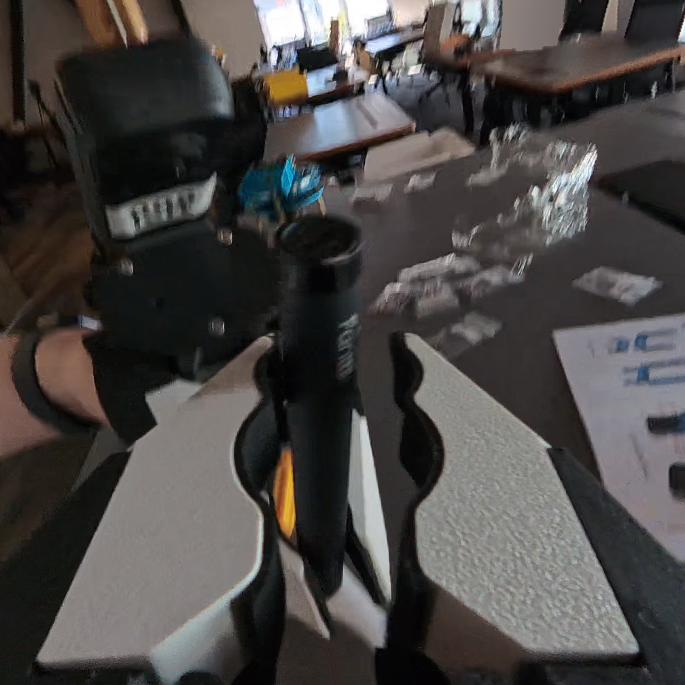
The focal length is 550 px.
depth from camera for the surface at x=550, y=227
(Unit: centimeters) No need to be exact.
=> I'd say 60 cm.
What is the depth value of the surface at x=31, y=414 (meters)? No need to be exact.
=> I'd say 0.29 m.
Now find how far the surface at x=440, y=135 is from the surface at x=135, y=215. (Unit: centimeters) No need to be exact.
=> My estimate is 192 cm.
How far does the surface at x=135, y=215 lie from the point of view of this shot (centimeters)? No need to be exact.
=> It's about 19 cm away.
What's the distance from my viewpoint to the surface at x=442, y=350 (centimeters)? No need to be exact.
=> About 47 cm from the camera.
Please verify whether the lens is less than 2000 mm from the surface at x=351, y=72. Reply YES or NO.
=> NO.
